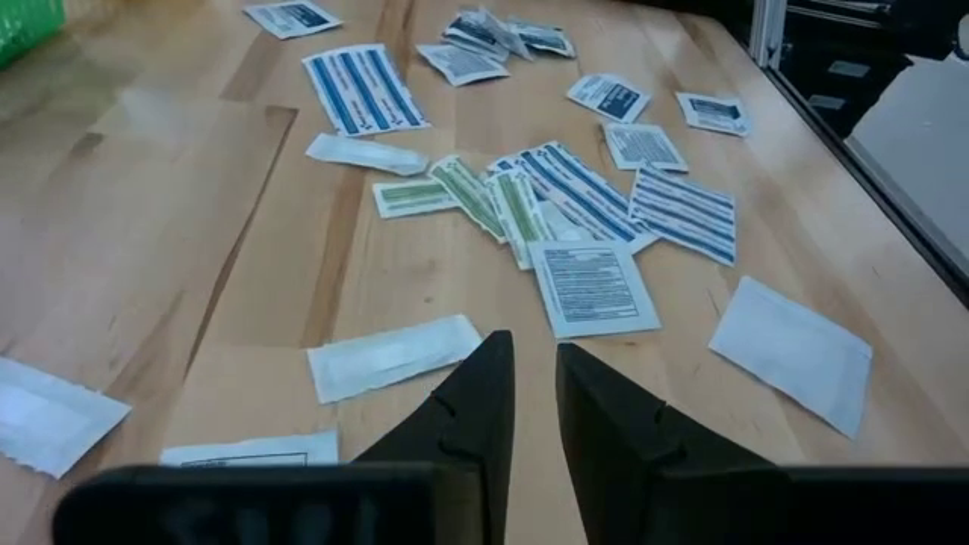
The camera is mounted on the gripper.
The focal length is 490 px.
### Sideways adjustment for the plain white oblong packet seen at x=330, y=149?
left: 9.2 cm

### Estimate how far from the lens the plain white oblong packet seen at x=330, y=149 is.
approximately 25.2 cm

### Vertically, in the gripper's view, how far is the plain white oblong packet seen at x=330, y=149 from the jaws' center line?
up: 3.1 cm

